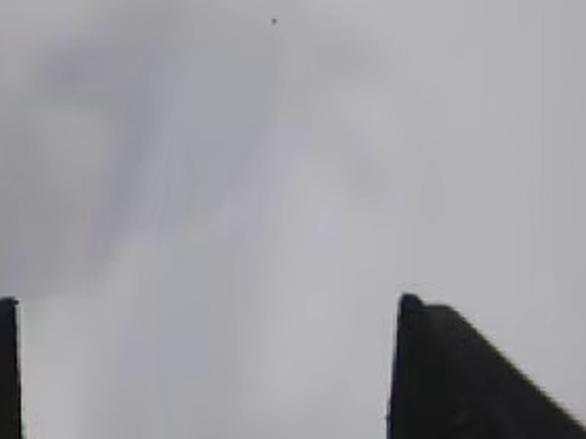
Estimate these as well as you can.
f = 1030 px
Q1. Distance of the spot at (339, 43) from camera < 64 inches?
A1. Yes

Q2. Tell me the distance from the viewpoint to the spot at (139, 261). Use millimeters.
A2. 564

